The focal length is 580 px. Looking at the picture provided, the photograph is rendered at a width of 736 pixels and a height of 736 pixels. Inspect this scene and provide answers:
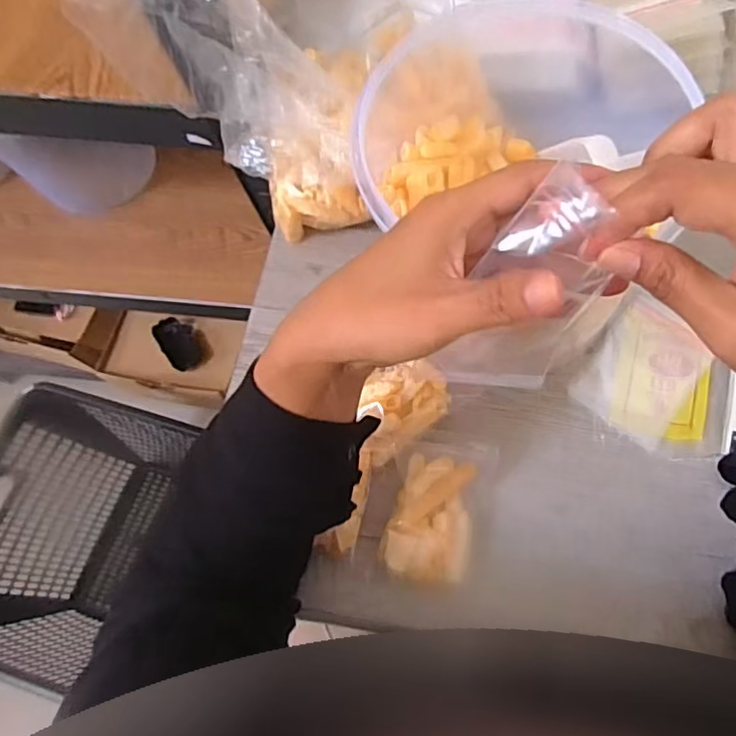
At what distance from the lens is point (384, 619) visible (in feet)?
1.372

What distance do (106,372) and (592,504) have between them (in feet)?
3.192

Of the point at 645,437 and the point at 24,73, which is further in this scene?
the point at 24,73

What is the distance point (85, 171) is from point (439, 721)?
0.928m

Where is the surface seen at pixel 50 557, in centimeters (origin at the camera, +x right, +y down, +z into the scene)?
(-55.8, 35.0, 113.3)

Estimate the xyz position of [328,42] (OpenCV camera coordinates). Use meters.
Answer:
(-0.030, -0.299, 0.574)

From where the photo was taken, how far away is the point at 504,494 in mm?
438

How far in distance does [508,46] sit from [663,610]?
49.9 cm

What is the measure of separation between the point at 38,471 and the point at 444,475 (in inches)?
36.04

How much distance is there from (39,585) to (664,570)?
43.24 inches

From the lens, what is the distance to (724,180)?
0.603 feet

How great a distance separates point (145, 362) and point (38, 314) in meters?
0.297

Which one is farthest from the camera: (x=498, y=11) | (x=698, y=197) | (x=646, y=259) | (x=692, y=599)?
(x=498, y=11)

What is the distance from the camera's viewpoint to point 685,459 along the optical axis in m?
0.422

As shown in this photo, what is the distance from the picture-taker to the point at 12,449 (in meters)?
1.061

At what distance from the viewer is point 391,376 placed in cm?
46.0

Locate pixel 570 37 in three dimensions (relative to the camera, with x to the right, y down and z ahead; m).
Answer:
(0.189, -0.301, 0.530)

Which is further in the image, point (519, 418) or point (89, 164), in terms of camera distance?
point (89, 164)

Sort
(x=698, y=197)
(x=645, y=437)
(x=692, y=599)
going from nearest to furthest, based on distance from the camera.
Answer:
(x=698, y=197) < (x=692, y=599) < (x=645, y=437)

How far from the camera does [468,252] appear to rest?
249 mm

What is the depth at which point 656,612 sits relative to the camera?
388 millimetres

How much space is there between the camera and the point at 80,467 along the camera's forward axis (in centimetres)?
116.7

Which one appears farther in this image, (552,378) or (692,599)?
(552,378)
